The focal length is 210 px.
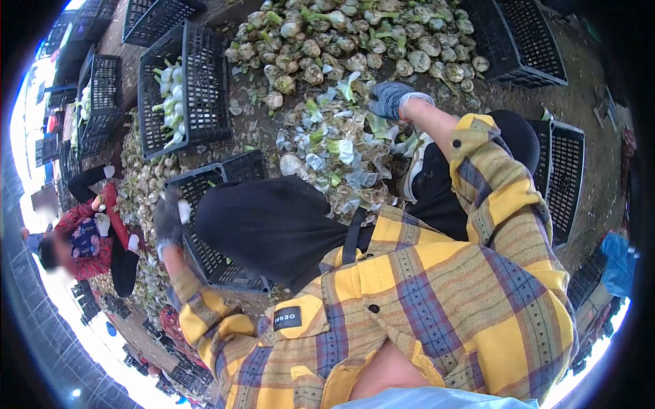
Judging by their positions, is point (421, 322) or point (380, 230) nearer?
point (421, 322)

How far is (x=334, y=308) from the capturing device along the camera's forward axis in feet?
0.762

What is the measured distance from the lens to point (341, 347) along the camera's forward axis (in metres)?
0.192

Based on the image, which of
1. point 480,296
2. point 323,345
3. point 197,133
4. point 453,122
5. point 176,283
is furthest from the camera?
point 197,133

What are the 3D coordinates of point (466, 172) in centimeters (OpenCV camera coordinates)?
(19.7, -4.1, 23.9)

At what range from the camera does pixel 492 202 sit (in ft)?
0.630

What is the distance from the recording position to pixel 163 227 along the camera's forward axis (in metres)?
0.299

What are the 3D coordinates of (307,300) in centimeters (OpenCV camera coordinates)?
(-2.0, 12.2, 24.0)

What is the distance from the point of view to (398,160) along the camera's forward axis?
627 mm

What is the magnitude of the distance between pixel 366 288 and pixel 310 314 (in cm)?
7.5

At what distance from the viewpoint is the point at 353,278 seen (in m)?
0.264

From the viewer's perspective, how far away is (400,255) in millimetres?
253

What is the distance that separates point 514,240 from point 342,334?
21.8cm

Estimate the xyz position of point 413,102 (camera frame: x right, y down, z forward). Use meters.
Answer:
(0.143, -0.159, 0.283)

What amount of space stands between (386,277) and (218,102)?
2.406 feet

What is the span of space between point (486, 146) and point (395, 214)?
8.87 inches

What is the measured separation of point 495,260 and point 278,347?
24.8 cm

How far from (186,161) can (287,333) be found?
858mm

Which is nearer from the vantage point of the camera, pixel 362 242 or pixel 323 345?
pixel 323 345

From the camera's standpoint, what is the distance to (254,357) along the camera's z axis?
19.7cm

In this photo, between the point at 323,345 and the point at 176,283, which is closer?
the point at 323,345

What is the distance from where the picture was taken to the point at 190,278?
11.91 inches

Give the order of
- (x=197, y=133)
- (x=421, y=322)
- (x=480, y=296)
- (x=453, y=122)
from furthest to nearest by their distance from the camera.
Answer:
(x=197, y=133)
(x=453, y=122)
(x=421, y=322)
(x=480, y=296)
